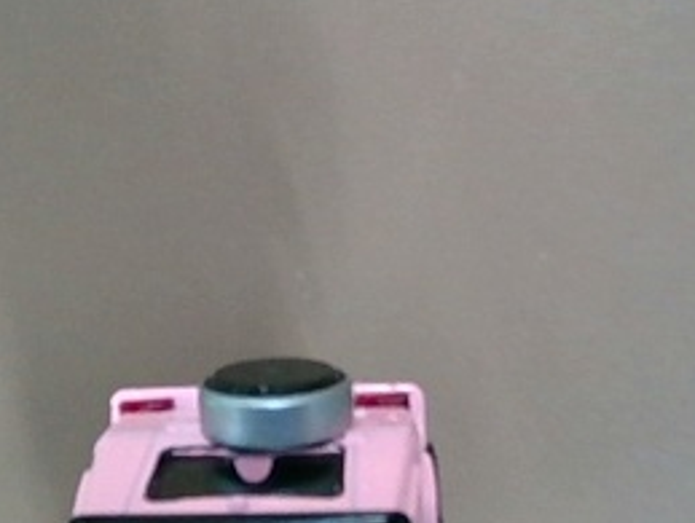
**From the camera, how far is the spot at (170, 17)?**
0.218 meters

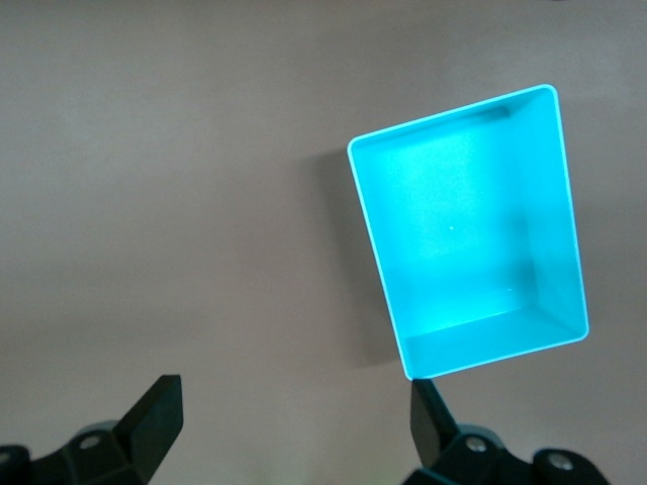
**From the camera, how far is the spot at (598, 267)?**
0.578 meters

